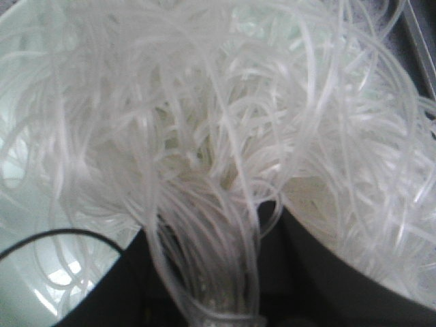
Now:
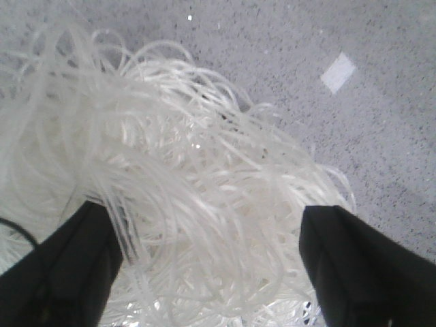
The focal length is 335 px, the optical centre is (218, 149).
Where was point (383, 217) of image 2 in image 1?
out of view
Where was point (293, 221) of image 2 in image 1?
out of view
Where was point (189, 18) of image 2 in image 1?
out of view
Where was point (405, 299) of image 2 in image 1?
on the gripper
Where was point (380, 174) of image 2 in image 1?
out of view
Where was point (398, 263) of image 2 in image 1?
on the gripper
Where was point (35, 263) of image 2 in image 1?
on the gripper
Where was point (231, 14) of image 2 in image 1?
out of view
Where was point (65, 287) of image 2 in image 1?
on the gripper
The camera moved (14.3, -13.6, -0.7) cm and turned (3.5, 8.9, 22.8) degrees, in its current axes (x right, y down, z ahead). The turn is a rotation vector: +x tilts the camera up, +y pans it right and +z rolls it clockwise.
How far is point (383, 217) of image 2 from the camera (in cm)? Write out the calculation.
Match in image 1: out of view, so can't triangulate
Depth by eye ≈ 29.0 cm
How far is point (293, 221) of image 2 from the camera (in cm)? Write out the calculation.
Match in image 1: out of view, so can't triangulate
Depth by eye ≈ 24.0 cm
